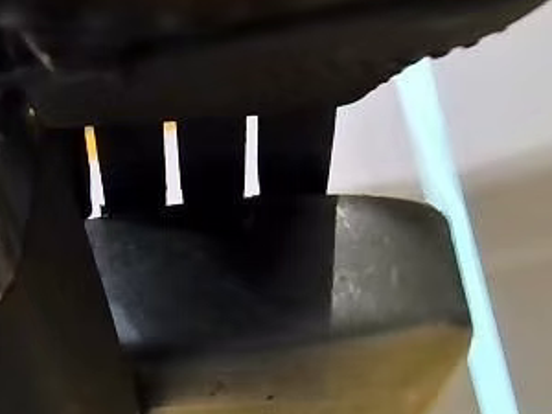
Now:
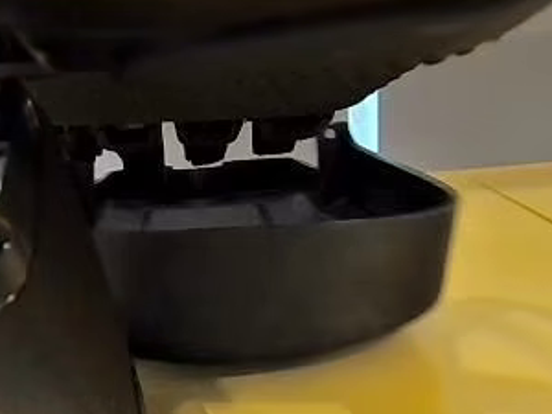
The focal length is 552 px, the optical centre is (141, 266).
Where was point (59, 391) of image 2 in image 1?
on the gripper
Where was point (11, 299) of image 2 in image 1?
on the gripper
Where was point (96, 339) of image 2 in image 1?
on the gripper
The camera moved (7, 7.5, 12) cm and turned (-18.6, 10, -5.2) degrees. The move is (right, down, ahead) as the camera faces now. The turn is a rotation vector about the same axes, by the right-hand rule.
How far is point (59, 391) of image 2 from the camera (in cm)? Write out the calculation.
Match in image 1: it moves with the camera, so can't triangulate
Depth by eye ≈ 6.1 cm
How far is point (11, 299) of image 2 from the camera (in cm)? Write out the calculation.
Match in image 1: it moves with the camera, so can't triangulate
Depth by eye ≈ 5.2 cm
